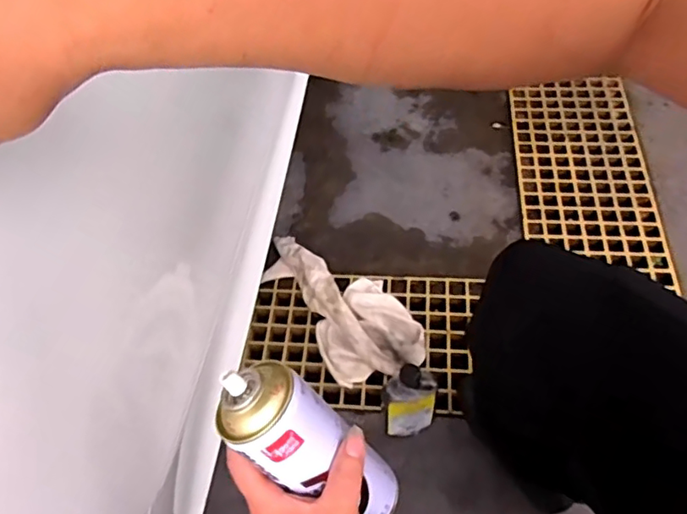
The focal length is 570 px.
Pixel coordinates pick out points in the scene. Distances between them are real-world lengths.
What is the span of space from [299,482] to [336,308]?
66.9 cm

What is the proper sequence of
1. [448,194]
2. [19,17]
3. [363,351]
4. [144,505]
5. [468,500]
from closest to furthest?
[19,17] < [144,505] < [468,500] < [363,351] < [448,194]

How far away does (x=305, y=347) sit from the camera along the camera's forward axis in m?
1.087

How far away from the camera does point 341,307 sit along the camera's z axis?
1061 millimetres

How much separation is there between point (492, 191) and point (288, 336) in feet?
1.802

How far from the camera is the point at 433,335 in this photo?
3.552ft

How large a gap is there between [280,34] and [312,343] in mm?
913

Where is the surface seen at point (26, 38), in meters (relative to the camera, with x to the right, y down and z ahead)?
(-0.104, -0.072, 0.187)

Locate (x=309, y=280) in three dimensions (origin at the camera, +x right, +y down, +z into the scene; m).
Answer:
(-0.067, 0.046, 1.119)

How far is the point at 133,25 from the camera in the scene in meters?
0.197

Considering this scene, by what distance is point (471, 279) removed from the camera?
3.692 ft

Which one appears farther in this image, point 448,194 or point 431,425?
point 448,194

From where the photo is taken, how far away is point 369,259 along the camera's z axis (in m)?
1.186

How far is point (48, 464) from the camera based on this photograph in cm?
55.2

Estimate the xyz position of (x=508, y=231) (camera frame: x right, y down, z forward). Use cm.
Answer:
(34.3, -5.4, 119.1)

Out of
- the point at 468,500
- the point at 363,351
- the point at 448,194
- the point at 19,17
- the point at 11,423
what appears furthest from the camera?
the point at 448,194

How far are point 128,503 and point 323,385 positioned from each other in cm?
47.6

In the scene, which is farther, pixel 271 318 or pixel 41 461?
pixel 271 318

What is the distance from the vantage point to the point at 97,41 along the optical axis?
0.645 feet

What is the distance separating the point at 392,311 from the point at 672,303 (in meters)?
0.593

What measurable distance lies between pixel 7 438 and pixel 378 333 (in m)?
0.633

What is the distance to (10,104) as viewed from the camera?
0.199 metres

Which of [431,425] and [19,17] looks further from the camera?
[431,425]
